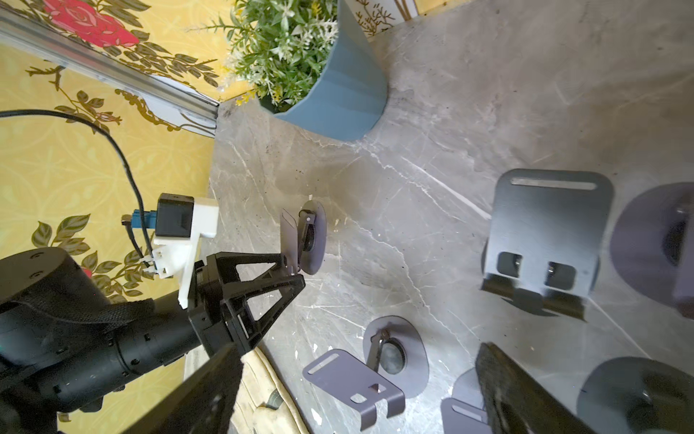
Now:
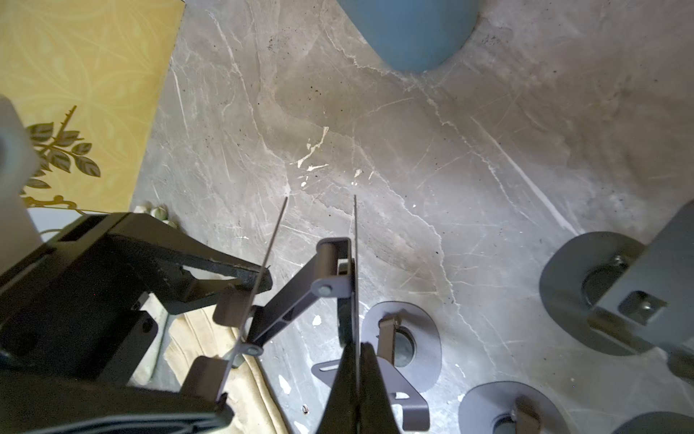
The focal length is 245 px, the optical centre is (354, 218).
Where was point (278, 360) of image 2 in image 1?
[308, 395]
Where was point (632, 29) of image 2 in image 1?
[488, 63]
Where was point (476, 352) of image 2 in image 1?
[452, 344]
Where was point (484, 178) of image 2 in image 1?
[421, 198]
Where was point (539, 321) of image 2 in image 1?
[491, 302]
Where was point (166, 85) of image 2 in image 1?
[208, 198]
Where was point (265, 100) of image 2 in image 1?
[269, 188]
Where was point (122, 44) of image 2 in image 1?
[178, 180]
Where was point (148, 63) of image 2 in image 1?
[196, 187]
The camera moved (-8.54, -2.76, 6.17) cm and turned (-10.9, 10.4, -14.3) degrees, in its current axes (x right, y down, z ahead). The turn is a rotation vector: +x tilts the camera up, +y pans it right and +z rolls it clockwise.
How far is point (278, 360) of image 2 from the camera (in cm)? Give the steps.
In image 1: (308, 395)
Lens distortion: small, but non-square pixels can throw off triangulation
Depth by eye ≈ 30.9 cm
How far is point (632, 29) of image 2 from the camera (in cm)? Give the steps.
In image 1: (488, 63)
Lens distortion: small, but non-square pixels can throw off triangulation
Depth by eye ≈ 19.5 cm
